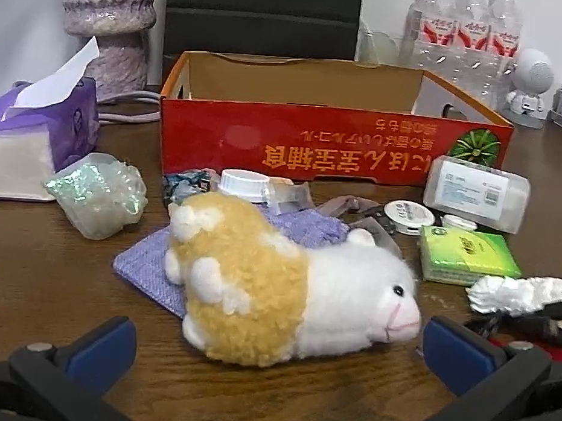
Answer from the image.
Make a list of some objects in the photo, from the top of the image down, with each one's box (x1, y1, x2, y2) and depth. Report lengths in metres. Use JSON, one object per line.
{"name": "red cardboard box", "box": [161, 52, 513, 186], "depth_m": 0.367}
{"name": "clear plastic container", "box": [423, 156, 530, 233], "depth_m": 0.324}
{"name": "yellow white plush toy", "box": [165, 192, 420, 367], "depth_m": 0.185}
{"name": "purple cloth", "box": [113, 210, 349, 318], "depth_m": 0.255}

